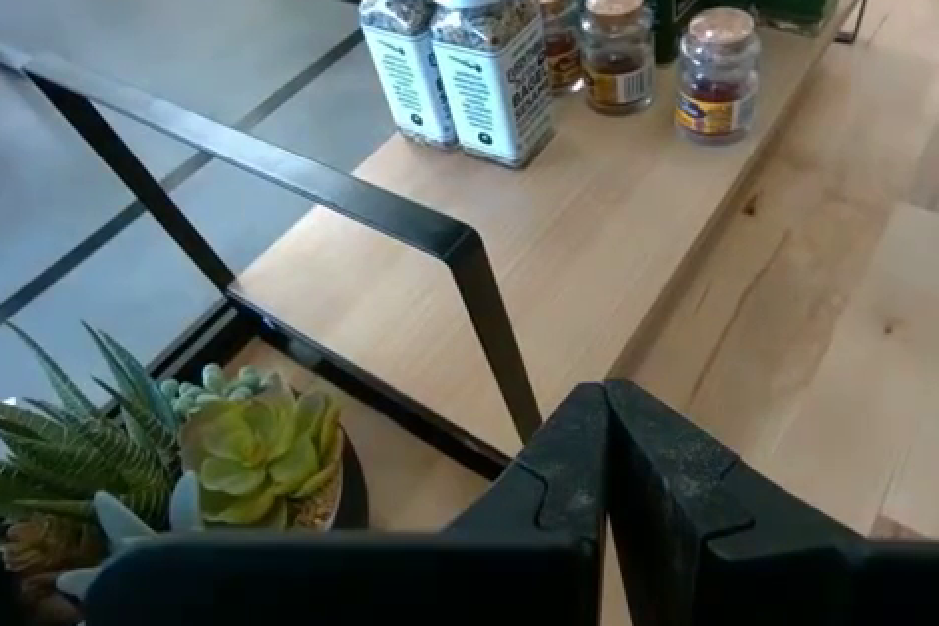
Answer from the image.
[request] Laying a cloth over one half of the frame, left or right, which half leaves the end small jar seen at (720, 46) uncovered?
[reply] left
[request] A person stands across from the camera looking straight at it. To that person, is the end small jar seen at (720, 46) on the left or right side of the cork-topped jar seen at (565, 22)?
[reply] left
